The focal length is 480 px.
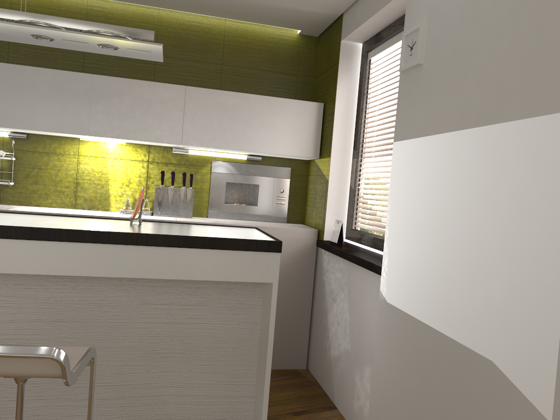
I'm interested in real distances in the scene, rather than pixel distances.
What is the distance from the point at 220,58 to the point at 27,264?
2.45 m

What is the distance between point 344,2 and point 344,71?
1.57ft

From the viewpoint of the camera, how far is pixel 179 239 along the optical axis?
2127mm

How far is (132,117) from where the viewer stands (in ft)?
11.4

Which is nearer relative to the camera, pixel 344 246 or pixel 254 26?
pixel 344 246

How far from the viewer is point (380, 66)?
11.8m

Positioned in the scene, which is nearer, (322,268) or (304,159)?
(322,268)

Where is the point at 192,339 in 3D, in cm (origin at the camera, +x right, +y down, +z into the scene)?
(-43, 64, 238)

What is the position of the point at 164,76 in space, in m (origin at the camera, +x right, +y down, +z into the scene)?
(-0.91, -1.05, 3.81)

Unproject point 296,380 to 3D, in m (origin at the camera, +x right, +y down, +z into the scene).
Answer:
(0.12, 1.23, 3.50)

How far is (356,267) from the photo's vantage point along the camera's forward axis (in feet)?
9.74

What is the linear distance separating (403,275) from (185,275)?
0.97 meters

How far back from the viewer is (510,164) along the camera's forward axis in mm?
1526

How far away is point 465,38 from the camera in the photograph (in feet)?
5.94

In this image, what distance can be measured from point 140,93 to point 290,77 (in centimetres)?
126

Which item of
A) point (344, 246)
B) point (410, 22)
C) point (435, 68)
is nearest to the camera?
point (435, 68)

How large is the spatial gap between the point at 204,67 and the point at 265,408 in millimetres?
2677

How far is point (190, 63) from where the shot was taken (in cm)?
385

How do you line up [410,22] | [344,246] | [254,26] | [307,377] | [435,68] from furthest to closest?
[254,26]
[307,377]
[344,246]
[410,22]
[435,68]

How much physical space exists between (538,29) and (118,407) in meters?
2.31

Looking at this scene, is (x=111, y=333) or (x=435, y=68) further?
(x=111, y=333)

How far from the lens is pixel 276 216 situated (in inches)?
160

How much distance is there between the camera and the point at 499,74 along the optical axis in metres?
1.61
